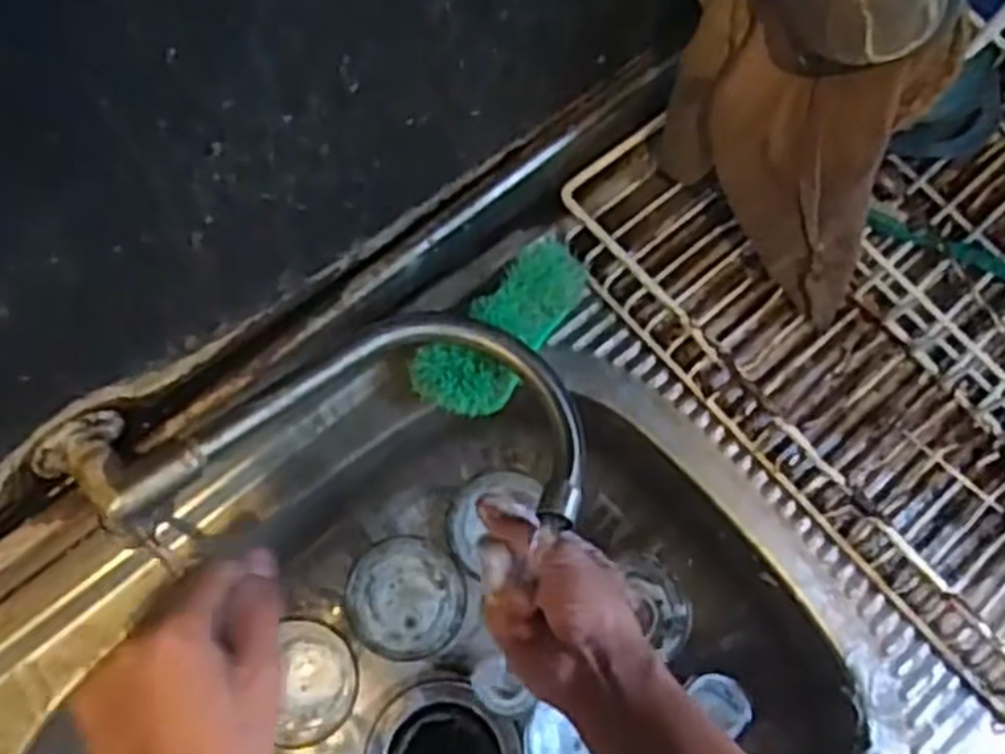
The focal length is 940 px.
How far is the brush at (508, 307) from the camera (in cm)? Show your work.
Opposite edges: (427, 402), (578, 260)
Physical span parallel to the image plane ≈ 13.2 cm
Span in the image = sqrt((578 - 427)^2 + (402 - 260)^2) = 207 px
Distance = focal length * physical span / span in the image = 940 * 13.2 / 207 = 59.9 cm
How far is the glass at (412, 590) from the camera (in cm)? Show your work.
Opposite edges: (405, 535), (405, 661)
Physical span parallel to the image plane ≈ 8.7 cm
Span in the image = 661 - 535 = 126 px
Distance = focal length * physical span / span in the image = 940 * 8.7 / 126 = 64.9 cm
